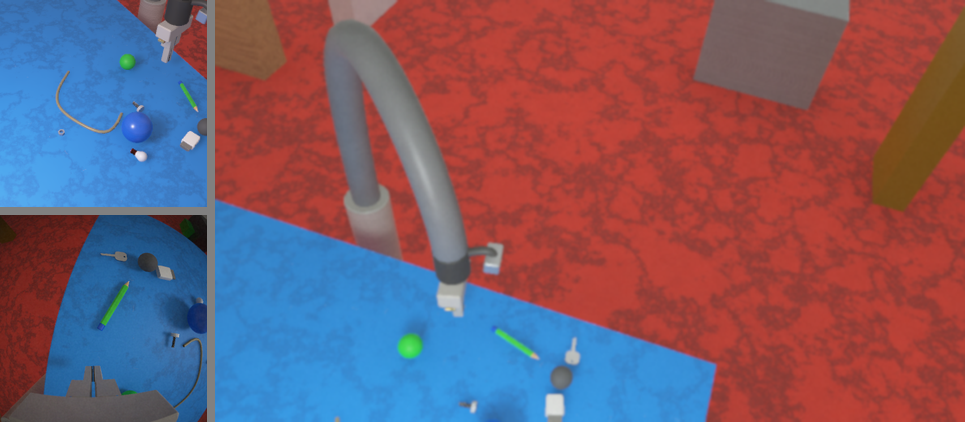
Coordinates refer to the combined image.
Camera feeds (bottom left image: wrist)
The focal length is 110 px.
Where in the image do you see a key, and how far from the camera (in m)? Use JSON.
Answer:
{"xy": [117, 256], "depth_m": 0.202}

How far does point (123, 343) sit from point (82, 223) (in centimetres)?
167.1

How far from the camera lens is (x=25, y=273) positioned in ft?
3.179

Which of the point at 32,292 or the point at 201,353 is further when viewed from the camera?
the point at 32,292

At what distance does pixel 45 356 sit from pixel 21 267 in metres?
1.109

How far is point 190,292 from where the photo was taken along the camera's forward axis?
0.716 ft

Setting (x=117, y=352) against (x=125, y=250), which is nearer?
(x=117, y=352)

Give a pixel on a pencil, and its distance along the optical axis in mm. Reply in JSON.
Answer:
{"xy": [113, 306], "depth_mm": 183}

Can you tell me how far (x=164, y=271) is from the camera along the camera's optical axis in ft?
0.649

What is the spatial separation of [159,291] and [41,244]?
4.861ft

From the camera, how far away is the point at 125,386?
183 millimetres

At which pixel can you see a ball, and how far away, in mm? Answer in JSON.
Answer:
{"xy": [147, 262], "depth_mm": 173}

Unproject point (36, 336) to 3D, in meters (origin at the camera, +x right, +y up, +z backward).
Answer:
(-0.654, -0.157, -0.923)

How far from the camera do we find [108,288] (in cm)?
19.6

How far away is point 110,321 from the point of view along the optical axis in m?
0.191

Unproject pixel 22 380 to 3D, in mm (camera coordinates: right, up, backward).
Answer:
(-925, -670, -850)

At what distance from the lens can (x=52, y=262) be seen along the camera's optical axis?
39.64 inches

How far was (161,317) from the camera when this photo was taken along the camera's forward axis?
202 millimetres

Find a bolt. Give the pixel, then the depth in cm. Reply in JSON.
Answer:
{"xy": [174, 336], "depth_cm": 18.6}

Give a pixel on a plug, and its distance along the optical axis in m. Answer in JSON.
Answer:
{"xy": [164, 273], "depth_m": 0.197}

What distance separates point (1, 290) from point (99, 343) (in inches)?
59.24

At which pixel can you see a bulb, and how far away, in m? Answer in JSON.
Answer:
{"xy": [198, 300], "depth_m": 0.202}

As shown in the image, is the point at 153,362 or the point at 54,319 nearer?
the point at 153,362
